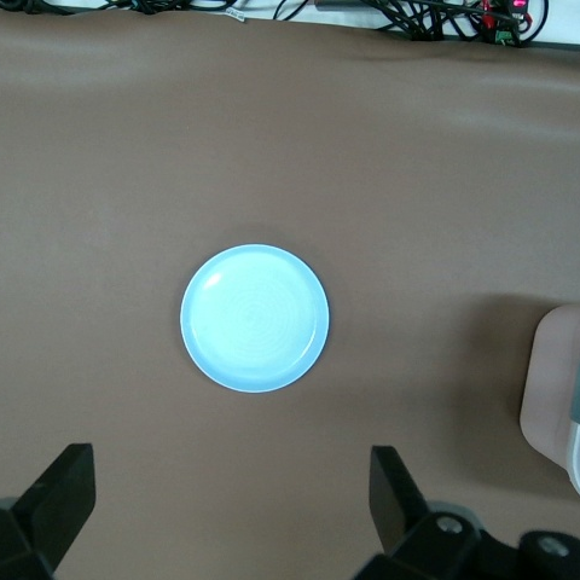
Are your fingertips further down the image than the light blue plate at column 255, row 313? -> yes
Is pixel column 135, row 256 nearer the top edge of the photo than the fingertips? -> yes
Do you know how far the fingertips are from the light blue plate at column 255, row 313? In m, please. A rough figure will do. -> 0.44 m
